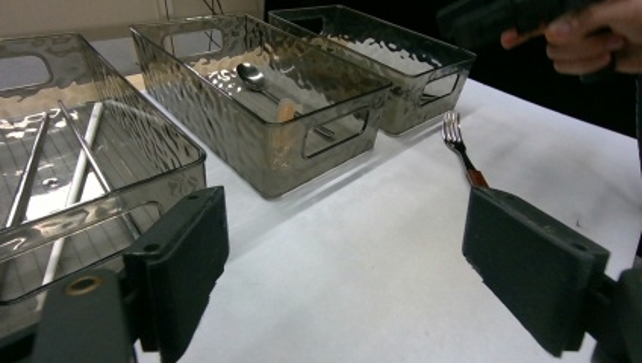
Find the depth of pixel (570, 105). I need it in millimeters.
674
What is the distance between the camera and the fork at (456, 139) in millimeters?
400
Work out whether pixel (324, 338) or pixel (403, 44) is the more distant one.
pixel (403, 44)
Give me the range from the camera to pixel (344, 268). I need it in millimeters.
241
